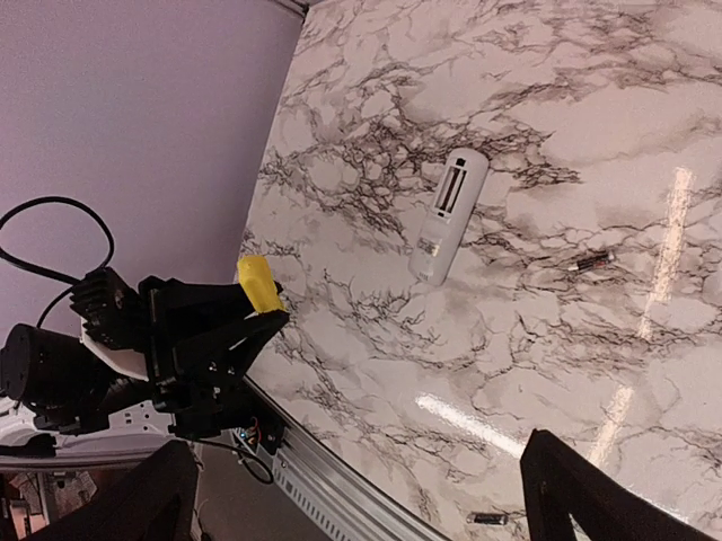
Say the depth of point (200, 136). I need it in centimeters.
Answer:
Approx. 66.0 cm.
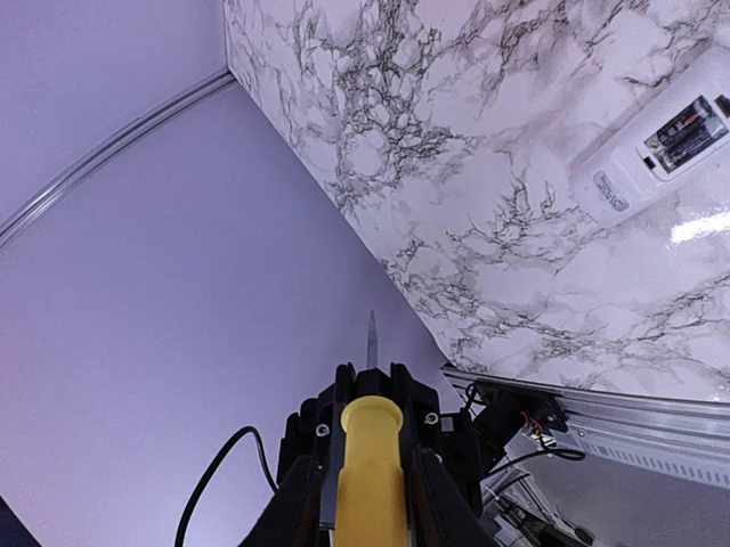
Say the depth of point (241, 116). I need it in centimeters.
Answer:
Approx. 73.1 cm.
